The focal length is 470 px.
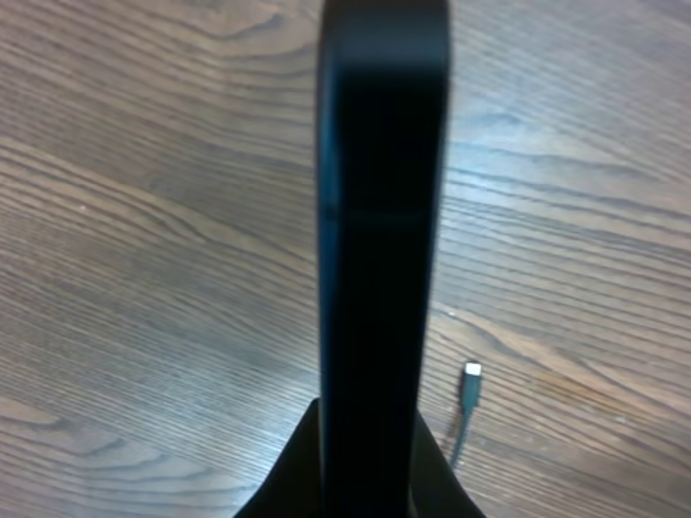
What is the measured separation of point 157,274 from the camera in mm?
287

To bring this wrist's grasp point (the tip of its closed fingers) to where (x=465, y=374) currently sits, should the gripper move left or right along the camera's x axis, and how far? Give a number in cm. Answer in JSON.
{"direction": "right", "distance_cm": 7.7}

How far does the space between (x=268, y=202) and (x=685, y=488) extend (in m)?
0.34

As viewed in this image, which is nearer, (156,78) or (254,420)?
(156,78)

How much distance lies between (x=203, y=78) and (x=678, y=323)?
32.7 centimetres

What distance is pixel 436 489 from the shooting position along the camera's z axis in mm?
62

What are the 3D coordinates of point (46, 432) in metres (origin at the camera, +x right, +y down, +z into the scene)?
(-0.198, 0.115, 0.309)

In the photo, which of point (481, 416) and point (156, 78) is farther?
point (481, 416)

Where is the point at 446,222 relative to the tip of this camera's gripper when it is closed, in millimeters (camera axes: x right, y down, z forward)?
(61, -56, 186)

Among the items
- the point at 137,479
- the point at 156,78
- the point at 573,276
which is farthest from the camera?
the point at 137,479

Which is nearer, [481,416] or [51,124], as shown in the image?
[51,124]

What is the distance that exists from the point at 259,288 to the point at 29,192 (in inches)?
5.82

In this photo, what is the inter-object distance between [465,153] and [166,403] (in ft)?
0.81

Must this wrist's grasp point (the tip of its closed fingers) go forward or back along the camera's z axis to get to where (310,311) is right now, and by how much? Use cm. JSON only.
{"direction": "forward", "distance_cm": 19.6}

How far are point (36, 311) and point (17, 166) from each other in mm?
89

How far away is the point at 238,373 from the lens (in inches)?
11.82

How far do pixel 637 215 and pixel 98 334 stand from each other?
341 millimetres

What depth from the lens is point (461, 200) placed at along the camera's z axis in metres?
0.28

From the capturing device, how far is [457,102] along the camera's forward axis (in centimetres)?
26.7

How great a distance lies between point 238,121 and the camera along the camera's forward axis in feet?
0.89

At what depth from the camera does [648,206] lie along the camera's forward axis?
278mm

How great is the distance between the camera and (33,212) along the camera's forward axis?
0.28m

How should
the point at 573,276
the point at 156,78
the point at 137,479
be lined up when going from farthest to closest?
the point at 137,479 > the point at 573,276 > the point at 156,78

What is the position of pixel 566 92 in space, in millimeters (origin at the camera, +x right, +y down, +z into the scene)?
(127, -96, 266)

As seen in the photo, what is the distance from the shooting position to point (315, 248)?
28.3 cm

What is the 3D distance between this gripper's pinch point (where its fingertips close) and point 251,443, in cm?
24.0

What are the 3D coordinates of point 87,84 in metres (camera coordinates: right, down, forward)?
(-0.147, -0.100, 0.266)
